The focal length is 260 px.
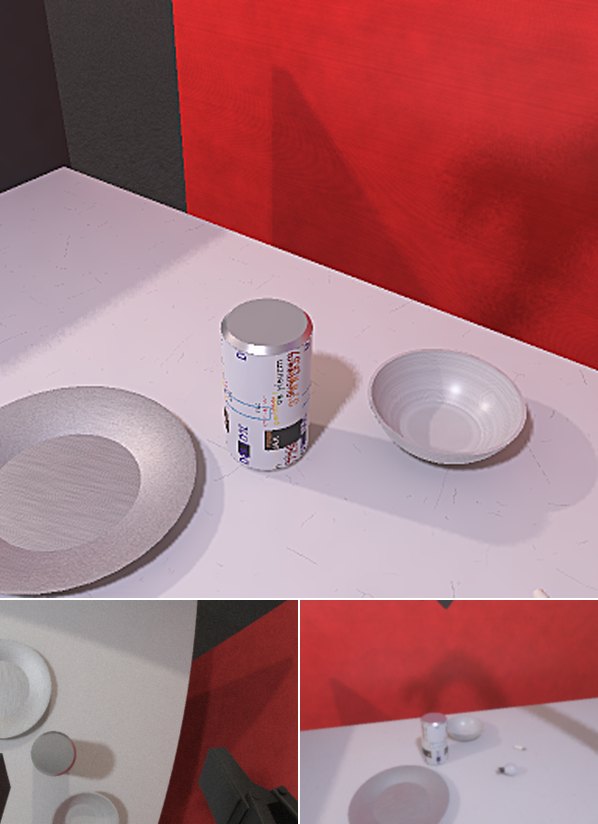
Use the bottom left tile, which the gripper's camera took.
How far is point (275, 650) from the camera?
0.697m

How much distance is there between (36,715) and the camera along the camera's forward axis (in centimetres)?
44.1

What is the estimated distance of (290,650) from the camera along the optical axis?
641 mm

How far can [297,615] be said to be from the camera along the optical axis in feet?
2.059

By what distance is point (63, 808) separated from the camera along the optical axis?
0.437m

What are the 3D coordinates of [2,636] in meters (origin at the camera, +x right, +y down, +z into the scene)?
(-0.289, -0.155, 0.450)

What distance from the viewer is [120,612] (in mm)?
563

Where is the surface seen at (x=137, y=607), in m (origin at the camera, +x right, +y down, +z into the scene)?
(-0.019, -0.243, 0.584)

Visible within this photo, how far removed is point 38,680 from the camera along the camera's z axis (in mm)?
457

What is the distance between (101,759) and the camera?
1.622 feet

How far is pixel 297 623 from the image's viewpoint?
2.051 feet
